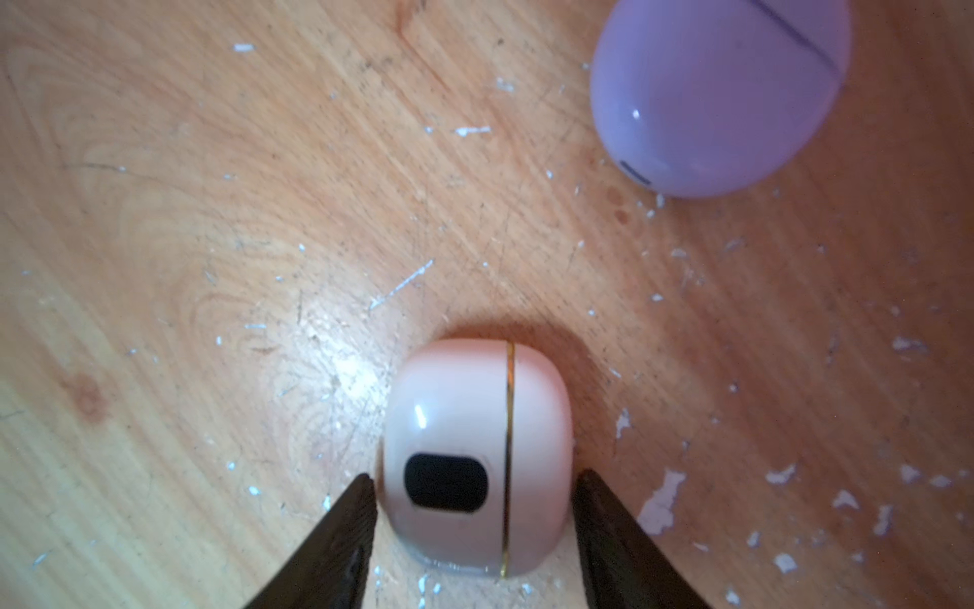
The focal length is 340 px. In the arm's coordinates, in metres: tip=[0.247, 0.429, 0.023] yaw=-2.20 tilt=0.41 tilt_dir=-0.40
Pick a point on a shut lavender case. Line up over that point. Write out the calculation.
Shut lavender case: at (722, 95)
Going straight down, the gripper lands at: (471, 489)
Error right in the image ≈ 0.052 m
Error up in the image ≈ 0.090 m
Image right, in the arm's axes = (cos(yaw), sin(yaw)) = (cos(-2.20), sin(-2.20)) = (-0.589, -0.808)
Image up, in the arm's axes = (-sin(yaw), cos(yaw)) = (0.808, -0.589)
Move = error right * image right + error up * image up = 0.052 * (-0.589, -0.808) + 0.090 * (0.808, -0.589) = (0.042, -0.095) m
New position = tip + move = (0.247, 0.429) + (0.042, -0.095) = (0.289, 0.334) m
Distance to move = sqrt(0.042^2 + (-0.095)^2) = 0.104 m
Lined up already (within 0.02 m)? 0.104 >= 0.02, so no
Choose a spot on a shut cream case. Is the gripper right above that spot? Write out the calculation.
Shut cream case: at (463, 401)
Going straight down, the gripper lands at: (471, 489)
Error right in the image ≈ 0.000 m
Error up in the image ≈ 0.029 m
Image right, in the arm's axes = (cos(yaw), sin(yaw)) = (cos(-2.20), sin(-2.20)) = (-0.589, -0.808)
Image up, in the arm's axes = (-sin(yaw), cos(yaw)) = (0.808, -0.589)
Move = error right * image right + error up * image up = 0.000 * (-0.589, -0.808) + 0.029 * (0.808, -0.589) = (0.023, -0.017) m
New position = tip + move = (0.247, 0.429) + (0.023, -0.017) = (0.270, 0.412) m
Distance to move = sqrt(0.023^2 + (-0.017)^2) = 0.029 m
Lined up (within 0.02 m)? 0.029 >= 0.02, so no
